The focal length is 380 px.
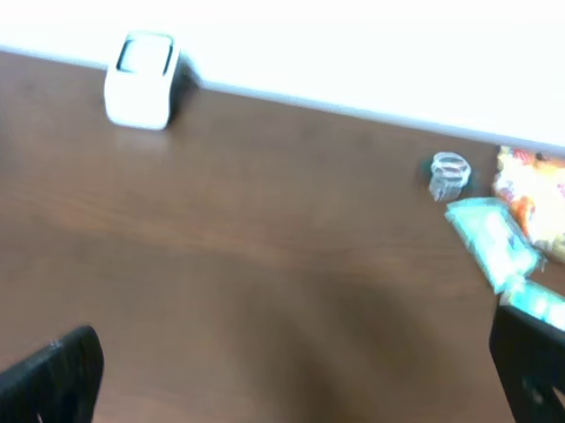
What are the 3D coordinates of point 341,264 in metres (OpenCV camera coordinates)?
(0.068, 0.061, 0.436)

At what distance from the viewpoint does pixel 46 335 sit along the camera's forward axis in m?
0.339

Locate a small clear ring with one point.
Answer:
(449, 173)

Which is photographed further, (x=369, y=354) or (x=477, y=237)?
(x=477, y=237)

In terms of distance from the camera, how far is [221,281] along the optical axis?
0.400 meters

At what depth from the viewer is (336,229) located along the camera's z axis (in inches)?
18.58

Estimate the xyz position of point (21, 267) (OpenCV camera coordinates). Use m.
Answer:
(-0.260, 0.056, 0.380)

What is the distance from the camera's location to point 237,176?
1.685 feet

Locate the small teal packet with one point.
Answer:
(542, 309)

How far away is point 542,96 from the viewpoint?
0.614 meters

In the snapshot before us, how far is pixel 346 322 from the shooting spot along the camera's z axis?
38.7cm

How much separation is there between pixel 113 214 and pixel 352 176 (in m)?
0.318

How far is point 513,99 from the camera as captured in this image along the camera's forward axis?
24.50 inches

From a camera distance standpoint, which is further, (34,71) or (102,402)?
(34,71)

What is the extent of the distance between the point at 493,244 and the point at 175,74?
1.624 feet

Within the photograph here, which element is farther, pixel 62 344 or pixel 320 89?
pixel 320 89

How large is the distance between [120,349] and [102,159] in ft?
0.878

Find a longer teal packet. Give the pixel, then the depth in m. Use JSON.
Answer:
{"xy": [490, 241], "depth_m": 0.462}

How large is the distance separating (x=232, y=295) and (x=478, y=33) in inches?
20.39

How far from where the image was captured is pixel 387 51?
0.592 meters
